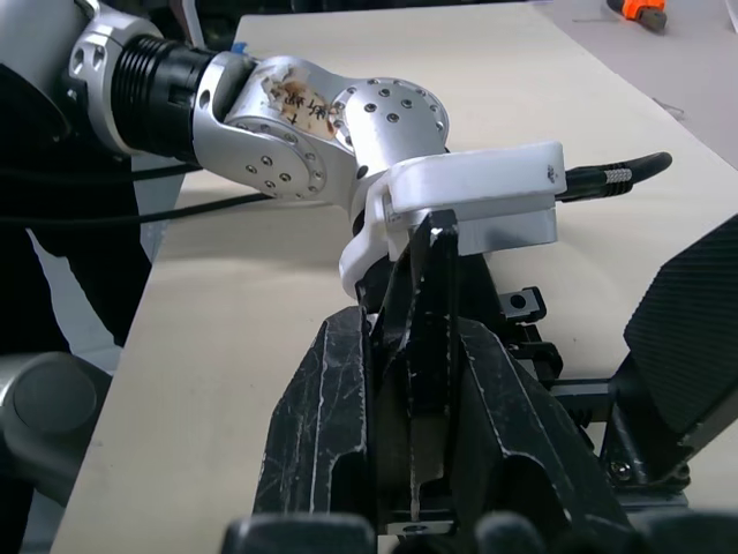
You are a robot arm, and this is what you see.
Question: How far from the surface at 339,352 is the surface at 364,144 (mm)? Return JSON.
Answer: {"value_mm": 134}

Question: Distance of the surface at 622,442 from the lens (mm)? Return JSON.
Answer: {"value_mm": 102}

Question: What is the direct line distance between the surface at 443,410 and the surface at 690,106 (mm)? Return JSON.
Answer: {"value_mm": 424}

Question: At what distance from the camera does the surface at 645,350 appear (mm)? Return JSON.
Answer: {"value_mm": 89}

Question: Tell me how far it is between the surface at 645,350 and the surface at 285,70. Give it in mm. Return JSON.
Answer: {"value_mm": 180}

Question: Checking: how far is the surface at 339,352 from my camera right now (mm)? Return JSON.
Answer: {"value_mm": 72}

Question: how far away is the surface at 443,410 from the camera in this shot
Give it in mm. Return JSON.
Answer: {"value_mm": 74}

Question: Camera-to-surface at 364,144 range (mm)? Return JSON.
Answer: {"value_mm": 188}

